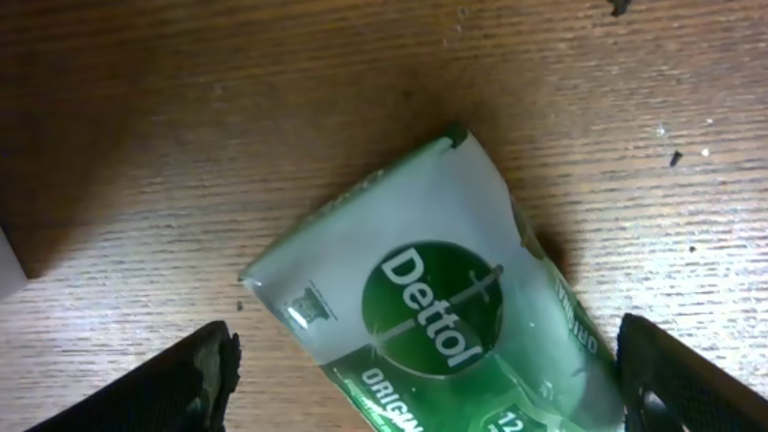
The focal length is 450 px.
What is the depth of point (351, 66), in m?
0.102
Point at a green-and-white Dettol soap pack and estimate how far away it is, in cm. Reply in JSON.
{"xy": [410, 283], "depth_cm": 8.2}
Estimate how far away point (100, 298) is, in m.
0.126
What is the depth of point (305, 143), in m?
0.108
